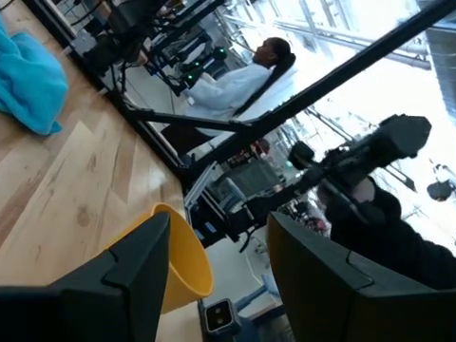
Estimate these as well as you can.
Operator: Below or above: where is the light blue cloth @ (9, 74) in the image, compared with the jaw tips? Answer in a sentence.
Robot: The light blue cloth @ (9, 74) appears above the jaw tips in the image.
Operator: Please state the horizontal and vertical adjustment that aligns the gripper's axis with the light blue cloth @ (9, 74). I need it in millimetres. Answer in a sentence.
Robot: To center the light blue cloth @ (9, 74) on the tool axis, the gripper moves 226 mm to the left and 43 mm up.
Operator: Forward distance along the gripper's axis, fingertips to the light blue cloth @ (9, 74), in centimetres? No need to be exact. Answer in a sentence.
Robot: Measured along the approach axis, the fingertips are short of the light blue cloth @ (9, 74) by 27 cm.
